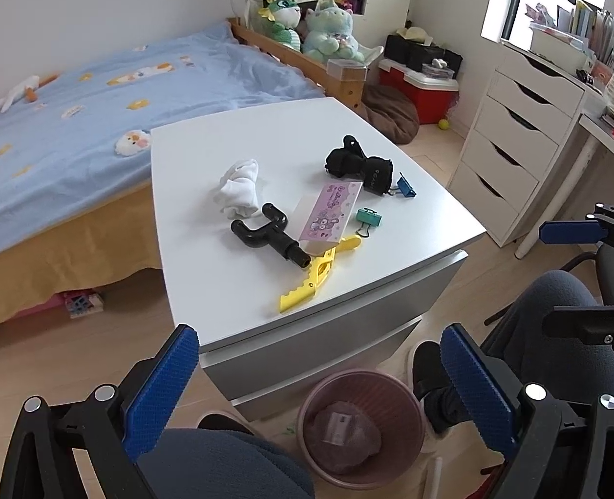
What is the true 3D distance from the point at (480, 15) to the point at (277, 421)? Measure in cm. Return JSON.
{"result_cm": 199.5}

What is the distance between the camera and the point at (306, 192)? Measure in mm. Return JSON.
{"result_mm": 333}

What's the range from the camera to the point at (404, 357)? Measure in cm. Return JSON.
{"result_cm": 70.1}

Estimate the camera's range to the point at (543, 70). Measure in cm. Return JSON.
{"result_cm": 57.1}

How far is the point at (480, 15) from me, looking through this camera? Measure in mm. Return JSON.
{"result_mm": 1060}

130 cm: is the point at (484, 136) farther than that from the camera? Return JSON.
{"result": false}

